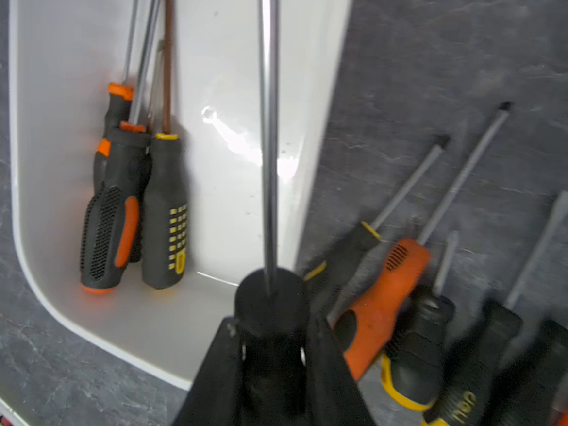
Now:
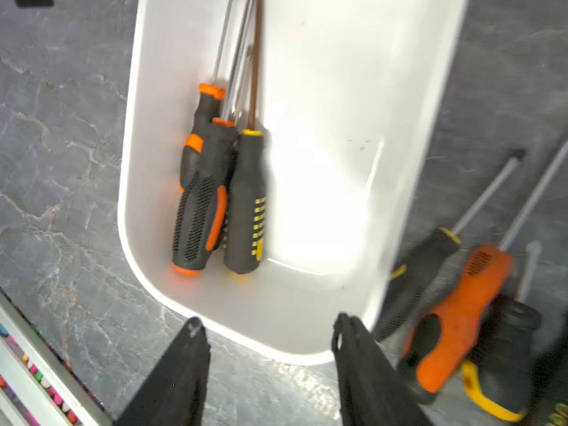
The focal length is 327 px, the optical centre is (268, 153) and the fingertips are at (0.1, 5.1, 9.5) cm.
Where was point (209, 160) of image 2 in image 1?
[115, 170]
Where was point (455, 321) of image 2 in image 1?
[369, 319]
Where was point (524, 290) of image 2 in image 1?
[441, 281]
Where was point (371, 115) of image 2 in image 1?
[292, 114]
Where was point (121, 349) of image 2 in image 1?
[47, 355]
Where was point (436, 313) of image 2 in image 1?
[353, 310]
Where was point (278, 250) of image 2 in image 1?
[203, 259]
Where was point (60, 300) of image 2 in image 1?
out of view
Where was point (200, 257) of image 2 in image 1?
[109, 275]
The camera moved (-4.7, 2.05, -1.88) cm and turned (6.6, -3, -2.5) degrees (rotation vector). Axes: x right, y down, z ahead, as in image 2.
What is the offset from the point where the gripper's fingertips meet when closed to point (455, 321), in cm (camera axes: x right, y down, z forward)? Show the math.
Same point in image 1: (369, 319)
Lens distortion: small
Corrected for the turn = (369, 319) rotated by (-6.6, 3, 2.5) degrees = (387, 378)
Disparity in x = 387 − 455 = -68 px
Pixels from centre = 387 − 268 = 119 px
Depth = (focal length × move right − pixels from centre × move ahead) / disparity = (327 × (-4.7) − 119 × (-1.88)) / (-68) = (-1536.9 − (-223.72)) / (-68) = -1313.18 / (-68) = 19.3 cm
Right of the camera ≈ 11.0 cm
Down from the camera ≈ 9.3 cm
Offset = (right, down, depth) − fingertips = (11.0, 9.3, 19.3) − (0.1, 5.1, 9.5) = (10.9, 4.2, 9.8) cm
Between the fingers? no
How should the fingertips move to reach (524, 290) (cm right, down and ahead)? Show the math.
Same point in image 1: (441, 281)
Lens distortion: small
Corrected for the turn = (441, 281) rotated by (-6.6, 3, 2.5) degrees = (467, 340)
Disparity in x = 467 − 524 = -57 px
Pixels from centre = 467 − 268 = 199 px
Depth = (focal length × move right − pixels from centre × move ahead) / disparity = (327 × (-4.7) − 199 × (-1.88)) / (-57) = (-1536.9 − (-374.12)) / (-57) = -1162.78 / (-57) = 20.4 cm
Right of the camera ≈ 16.0 cm
Down from the camera ≈ 8.0 cm
Offset = (right, down, depth) − fingertips = (16.0, 8.0, 20.4) − (0.1, 5.1, 9.5) = (15.9, 2.9, 10.9) cm
Between the fingers? no
